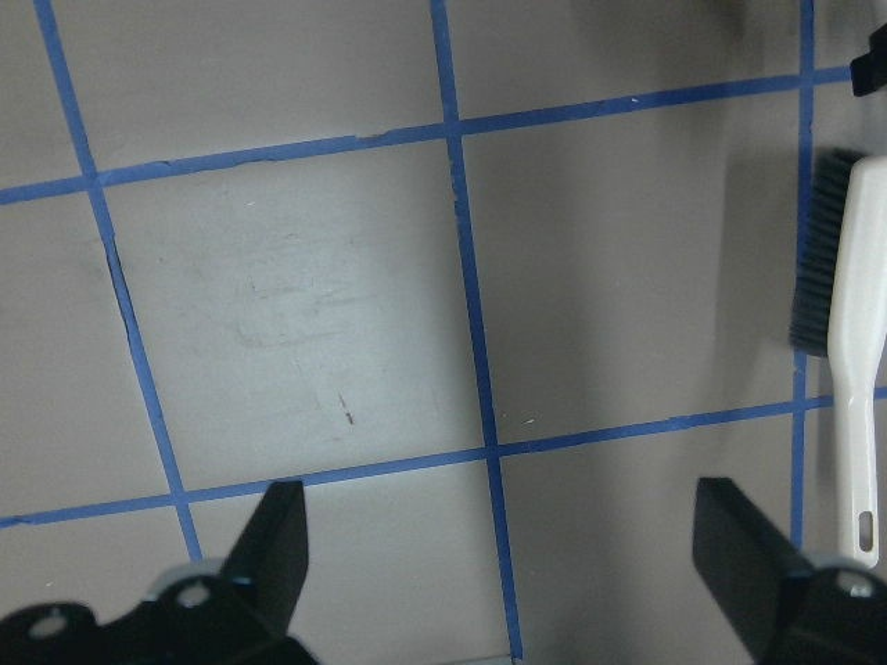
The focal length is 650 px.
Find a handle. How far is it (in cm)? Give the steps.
Pixel: (857, 319)
Opposite edges: (850, 555), (862, 159)
Apparent size = √((862 − 850)² + (555 − 159)²) = 396 px
Physical size ≈ 25.8 cm
Distance from the camera = focal length × physical size ÷ apparent size = 650 × 25.8 ÷ 396 = 42.3 cm
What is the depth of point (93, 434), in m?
0.470
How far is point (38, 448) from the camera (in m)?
0.471
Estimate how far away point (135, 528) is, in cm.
49.3
